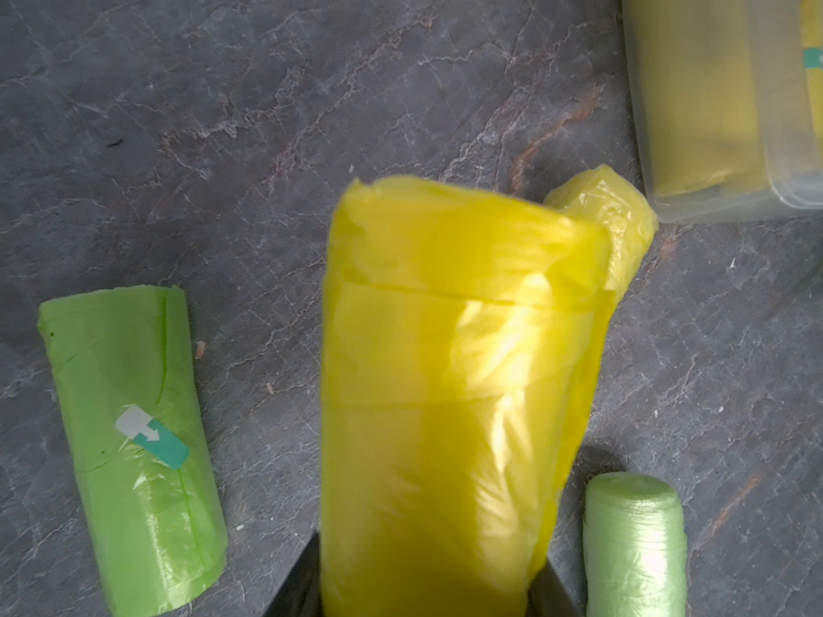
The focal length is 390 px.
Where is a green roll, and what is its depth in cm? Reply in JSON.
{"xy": [117, 335], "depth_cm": 15.7}
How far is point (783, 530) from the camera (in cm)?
28.2
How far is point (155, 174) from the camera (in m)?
0.197
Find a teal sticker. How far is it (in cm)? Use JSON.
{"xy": [136, 424], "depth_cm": 15.6}
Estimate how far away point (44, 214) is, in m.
0.188
